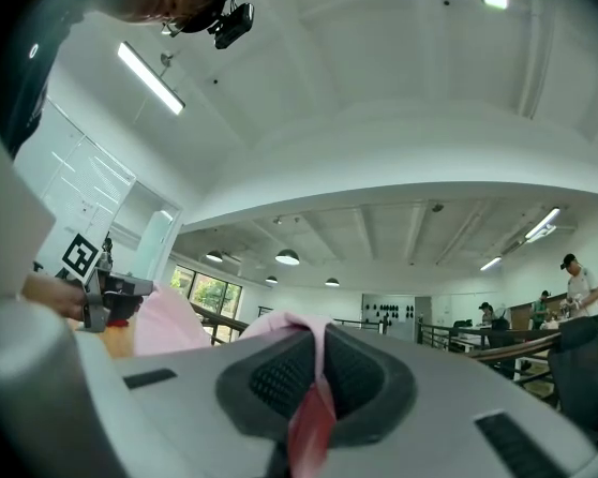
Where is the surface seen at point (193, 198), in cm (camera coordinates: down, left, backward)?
(-79.3, 209.8, -293.2)

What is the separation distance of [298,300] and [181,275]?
5153 mm

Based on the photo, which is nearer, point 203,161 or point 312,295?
point 203,161

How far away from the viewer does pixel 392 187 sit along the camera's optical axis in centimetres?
115.3

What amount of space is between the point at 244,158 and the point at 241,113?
811 mm

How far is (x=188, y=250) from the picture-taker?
213.43 inches

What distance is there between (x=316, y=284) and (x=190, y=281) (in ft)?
17.92

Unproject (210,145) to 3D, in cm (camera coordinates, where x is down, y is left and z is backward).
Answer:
(-188.0, 181.9, -287.0)

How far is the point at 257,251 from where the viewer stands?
693.0 centimetres

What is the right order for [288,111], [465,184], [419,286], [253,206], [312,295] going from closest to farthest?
[465,184] → [253,206] → [288,111] → [419,286] → [312,295]

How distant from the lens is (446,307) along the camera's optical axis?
465.7cm

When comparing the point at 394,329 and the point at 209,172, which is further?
the point at 394,329

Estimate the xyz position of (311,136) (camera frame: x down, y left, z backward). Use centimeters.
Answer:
(-151.0, -15.1, -216.1)

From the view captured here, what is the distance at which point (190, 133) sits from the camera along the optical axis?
260.5 cm

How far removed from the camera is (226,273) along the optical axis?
6416 millimetres

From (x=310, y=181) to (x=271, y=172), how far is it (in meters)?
0.75

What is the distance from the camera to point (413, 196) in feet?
3.81

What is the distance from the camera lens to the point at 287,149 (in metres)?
2.26

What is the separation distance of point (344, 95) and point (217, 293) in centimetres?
820.2

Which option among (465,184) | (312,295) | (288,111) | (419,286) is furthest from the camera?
(312,295)

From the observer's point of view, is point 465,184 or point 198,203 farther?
point 198,203

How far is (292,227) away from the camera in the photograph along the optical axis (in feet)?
17.84

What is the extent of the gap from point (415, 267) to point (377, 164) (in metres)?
6.36
